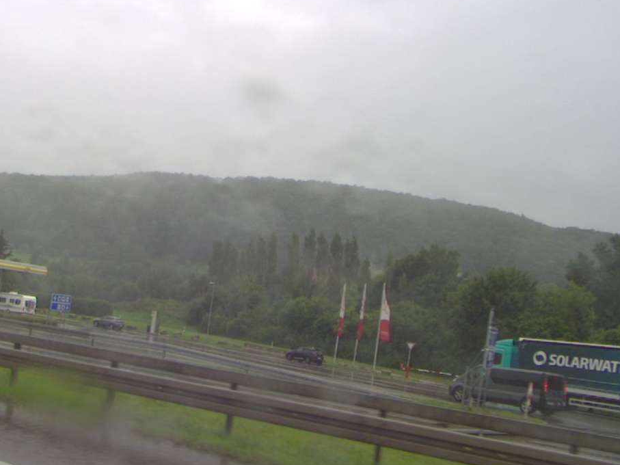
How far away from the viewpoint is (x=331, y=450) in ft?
33.0

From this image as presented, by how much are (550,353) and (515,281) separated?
39.1 metres

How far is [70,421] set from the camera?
8466mm

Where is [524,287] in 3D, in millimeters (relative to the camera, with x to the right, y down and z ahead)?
(23931, 6374, 83223)

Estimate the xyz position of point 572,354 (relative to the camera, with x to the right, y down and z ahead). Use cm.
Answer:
(1516, 711, 4304)

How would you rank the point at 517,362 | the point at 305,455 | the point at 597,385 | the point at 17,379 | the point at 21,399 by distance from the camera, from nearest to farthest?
the point at 305,455, the point at 21,399, the point at 17,379, the point at 597,385, the point at 517,362

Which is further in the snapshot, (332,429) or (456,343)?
(456,343)

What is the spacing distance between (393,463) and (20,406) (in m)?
5.47

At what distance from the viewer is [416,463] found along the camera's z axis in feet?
32.2

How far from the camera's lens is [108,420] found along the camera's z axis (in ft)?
28.4

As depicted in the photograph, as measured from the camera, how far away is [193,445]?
26.7ft

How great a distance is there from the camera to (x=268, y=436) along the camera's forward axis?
10207 mm

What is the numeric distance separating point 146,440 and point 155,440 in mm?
128

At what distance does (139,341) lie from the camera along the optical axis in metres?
28.4

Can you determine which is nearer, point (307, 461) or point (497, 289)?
point (307, 461)

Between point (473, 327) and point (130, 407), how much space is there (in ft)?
251

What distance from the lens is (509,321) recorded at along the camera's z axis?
80.9 metres

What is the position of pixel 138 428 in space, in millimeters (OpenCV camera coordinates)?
(-2230, 2466, 8442)

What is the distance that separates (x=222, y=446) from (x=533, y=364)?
131 feet

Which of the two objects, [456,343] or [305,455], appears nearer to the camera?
[305,455]

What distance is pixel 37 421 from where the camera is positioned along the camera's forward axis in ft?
30.2

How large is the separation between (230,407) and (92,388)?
2.76 metres

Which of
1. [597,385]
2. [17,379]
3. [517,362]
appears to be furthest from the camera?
[517,362]
